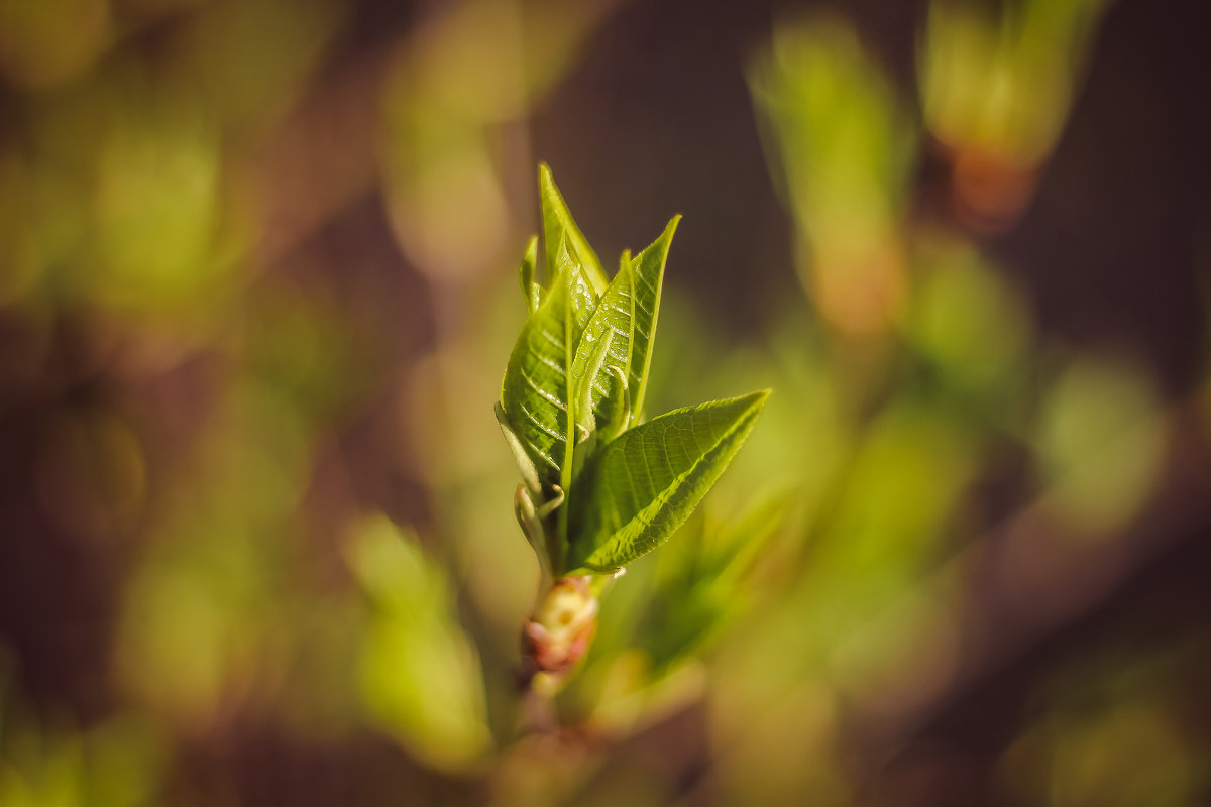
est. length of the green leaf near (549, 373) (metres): 0.021
